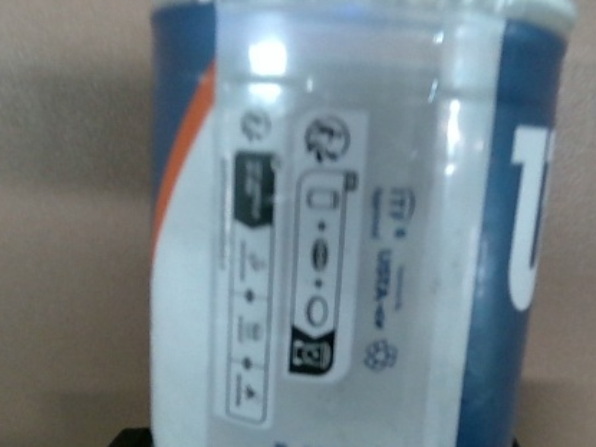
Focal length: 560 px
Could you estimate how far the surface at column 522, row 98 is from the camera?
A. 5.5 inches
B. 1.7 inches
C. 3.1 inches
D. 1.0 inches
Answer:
C
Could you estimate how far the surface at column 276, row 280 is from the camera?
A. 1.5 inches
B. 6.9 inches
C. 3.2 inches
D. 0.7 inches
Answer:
C
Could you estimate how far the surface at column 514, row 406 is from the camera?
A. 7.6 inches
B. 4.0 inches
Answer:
B
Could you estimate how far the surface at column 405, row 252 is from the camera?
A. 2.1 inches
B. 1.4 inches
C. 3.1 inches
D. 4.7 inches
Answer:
C
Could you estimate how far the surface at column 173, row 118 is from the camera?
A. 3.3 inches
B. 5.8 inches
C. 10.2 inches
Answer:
A
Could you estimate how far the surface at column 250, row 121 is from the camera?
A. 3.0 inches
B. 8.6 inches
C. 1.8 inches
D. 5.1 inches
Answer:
A
